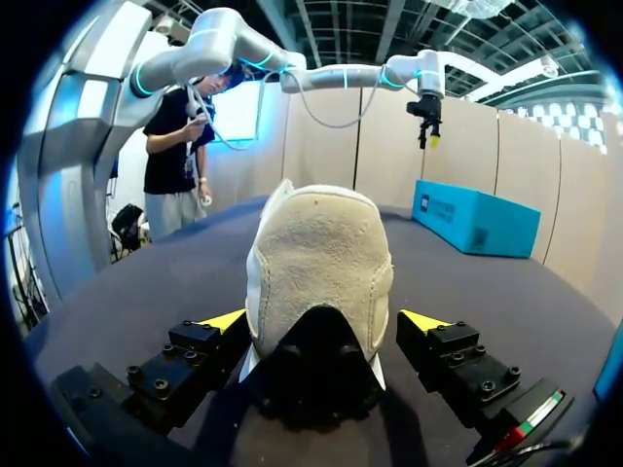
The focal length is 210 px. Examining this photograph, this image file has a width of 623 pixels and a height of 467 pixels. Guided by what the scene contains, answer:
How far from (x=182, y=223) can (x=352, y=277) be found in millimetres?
1215

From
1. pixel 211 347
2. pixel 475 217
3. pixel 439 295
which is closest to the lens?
pixel 211 347

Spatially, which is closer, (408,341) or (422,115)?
(408,341)

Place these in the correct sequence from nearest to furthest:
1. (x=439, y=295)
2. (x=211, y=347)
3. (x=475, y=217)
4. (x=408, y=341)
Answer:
(x=211, y=347), (x=408, y=341), (x=439, y=295), (x=475, y=217)

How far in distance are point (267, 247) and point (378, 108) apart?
182.2cm

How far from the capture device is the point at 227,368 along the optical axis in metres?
0.076

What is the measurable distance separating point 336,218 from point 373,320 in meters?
0.044

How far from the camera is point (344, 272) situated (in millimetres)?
70

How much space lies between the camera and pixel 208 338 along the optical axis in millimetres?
67

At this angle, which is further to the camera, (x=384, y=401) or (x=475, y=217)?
(x=475, y=217)

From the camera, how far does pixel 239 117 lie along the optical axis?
1.623 m

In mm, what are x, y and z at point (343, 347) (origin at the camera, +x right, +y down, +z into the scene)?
(6, 35, 60)

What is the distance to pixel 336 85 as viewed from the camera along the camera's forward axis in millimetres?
592

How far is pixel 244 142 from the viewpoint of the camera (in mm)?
1743

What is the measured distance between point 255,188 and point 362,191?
1.077 meters

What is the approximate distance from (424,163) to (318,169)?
1022mm

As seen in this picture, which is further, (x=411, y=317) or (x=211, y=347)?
(x=411, y=317)

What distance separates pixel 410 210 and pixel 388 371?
82.9cm

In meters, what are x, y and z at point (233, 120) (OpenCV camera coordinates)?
(-0.906, -1.176, 1.625)

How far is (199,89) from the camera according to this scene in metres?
0.621

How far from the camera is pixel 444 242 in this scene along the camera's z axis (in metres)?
0.440

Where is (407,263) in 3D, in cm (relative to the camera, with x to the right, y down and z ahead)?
(13.5, 3.9, 31.5)

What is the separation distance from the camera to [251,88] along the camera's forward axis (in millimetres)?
1510
